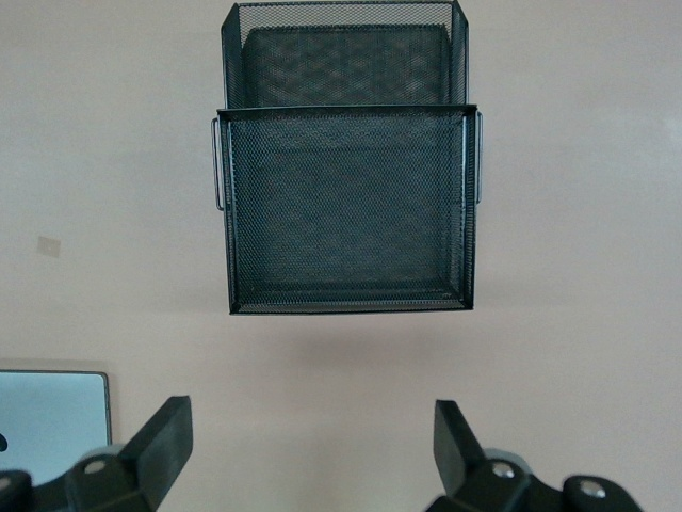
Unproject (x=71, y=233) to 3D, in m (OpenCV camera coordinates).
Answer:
(-0.369, -0.033, 0.555)

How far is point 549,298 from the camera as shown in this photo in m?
0.57

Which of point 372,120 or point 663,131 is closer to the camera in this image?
point 372,120

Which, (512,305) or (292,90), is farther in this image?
(512,305)

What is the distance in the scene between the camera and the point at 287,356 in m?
0.58

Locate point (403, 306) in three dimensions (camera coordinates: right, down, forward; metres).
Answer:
(0.060, 0.050, 0.419)

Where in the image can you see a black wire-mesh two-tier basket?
(346, 213)

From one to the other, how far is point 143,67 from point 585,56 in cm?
57.1

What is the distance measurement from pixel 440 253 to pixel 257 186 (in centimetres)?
25.2

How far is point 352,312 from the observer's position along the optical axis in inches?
16.35

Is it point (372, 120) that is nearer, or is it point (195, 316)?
point (372, 120)

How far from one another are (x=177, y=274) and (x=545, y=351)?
1.714ft

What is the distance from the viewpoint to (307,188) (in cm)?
52.2

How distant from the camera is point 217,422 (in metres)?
0.59

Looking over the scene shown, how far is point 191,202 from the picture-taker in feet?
1.81

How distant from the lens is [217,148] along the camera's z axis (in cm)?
42.3

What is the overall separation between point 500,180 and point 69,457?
0.72m

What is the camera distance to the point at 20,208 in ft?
1.81
